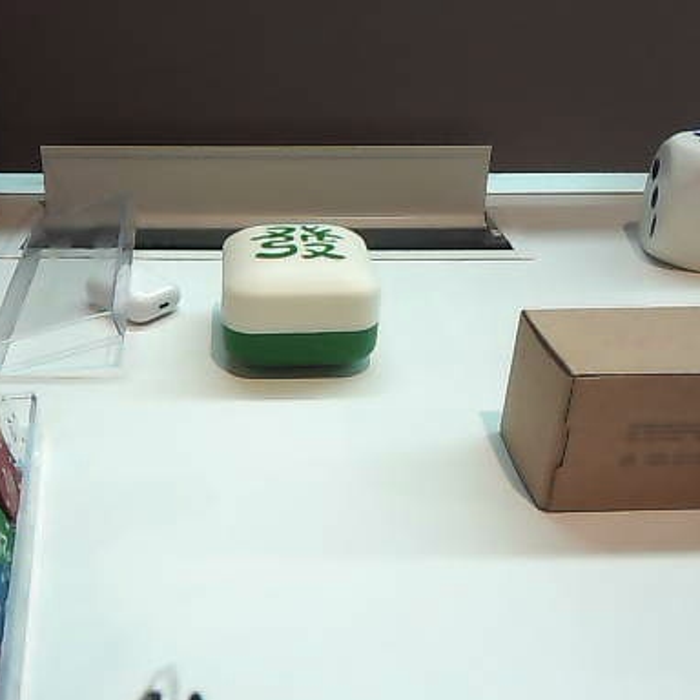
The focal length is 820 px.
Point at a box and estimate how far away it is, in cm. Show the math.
Position in the image: (638, 407)
Edge pixels: (658, 309), (662, 508)
Size in pixels = √((662 - 658)² + (508 - 309)²) = 199 px
Real size ≈ 8.8 cm
Distance from the camera = focal length · real size / size in pixels = 820 · 8.8 / 199 = 36.3 cm
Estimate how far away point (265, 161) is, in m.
0.677
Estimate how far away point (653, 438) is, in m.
0.341
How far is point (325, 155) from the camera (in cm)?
67.5
